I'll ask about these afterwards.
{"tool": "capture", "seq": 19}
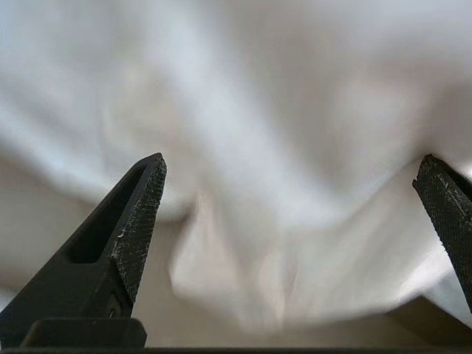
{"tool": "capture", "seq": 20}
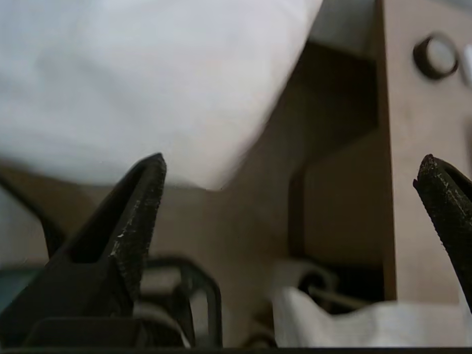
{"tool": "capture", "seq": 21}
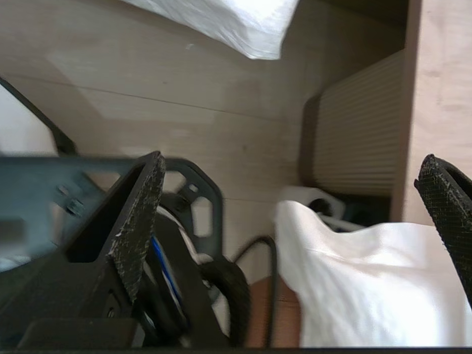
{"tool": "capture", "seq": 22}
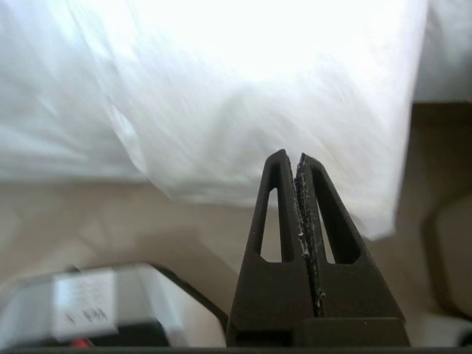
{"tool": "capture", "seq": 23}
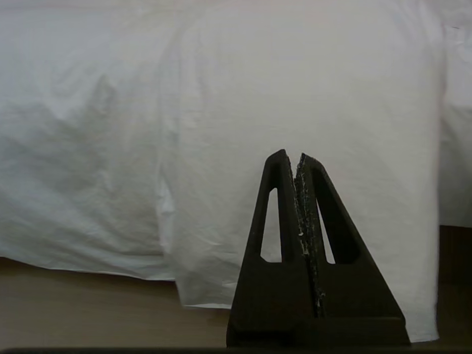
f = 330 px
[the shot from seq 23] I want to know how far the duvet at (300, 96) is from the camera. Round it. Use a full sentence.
The duvet at (300, 96) has a depth from the camera of 16in.
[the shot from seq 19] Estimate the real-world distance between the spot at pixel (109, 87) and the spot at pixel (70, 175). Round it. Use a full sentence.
A straight line from the spot at pixel (109, 87) to the spot at pixel (70, 175) would be 7in long.
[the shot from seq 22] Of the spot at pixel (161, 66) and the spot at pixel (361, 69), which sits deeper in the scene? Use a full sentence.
Comparing how far the spot at pixel (161, 66) and the spot at pixel (361, 69) are from the camera, the farther is the spot at pixel (161, 66).
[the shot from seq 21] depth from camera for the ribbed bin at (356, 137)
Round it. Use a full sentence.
From where the picture was taken, the ribbed bin at (356, 137) is about 24in away.
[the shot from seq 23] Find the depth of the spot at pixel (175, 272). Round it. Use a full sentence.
The camera's distance to the spot at pixel (175, 272) comes out to 21in.
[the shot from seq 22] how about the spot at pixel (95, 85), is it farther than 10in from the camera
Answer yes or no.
Yes.
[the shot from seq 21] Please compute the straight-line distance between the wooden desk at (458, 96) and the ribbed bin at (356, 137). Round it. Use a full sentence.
The ribbed bin at (356, 137) lies at a distance from the wooden desk at (458, 96) of about 11in.
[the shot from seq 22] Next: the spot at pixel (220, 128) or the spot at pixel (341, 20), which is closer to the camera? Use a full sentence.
Of the spot at pixel (341, 20) and the spot at pixel (220, 128), the one nearer the lens is the spot at pixel (341, 20).
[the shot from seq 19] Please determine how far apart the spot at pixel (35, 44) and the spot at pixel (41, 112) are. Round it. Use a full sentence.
The straight-line distance between the spot at pixel (35, 44) and the spot at pixel (41, 112) is 4in.
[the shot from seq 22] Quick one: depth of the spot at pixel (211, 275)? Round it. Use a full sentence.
The spot at pixel (211, 275) sits 32in from the camera.
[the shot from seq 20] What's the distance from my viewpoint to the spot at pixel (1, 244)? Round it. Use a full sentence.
The picture puts the spot at pixel (1, 244) at a depth of 17in.
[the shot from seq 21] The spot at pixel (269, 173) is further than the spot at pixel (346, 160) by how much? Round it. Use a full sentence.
The offset in depth of the spot at pixel (269, 173) relative to the spot at pixel (346, 160) is 6in.
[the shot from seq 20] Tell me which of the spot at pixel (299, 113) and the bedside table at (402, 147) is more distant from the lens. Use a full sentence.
Of the spot at pixel (299, 113) and the bedside table at (402, 147), the one farther from the camera is the spot at pixel (299, 113).
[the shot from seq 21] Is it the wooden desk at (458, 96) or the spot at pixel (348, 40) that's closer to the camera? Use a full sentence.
Between the wooden desk at (458, 96) and the spot at pixel (348, 40), the one more in the foreground is the wooden desk at (458, 96).
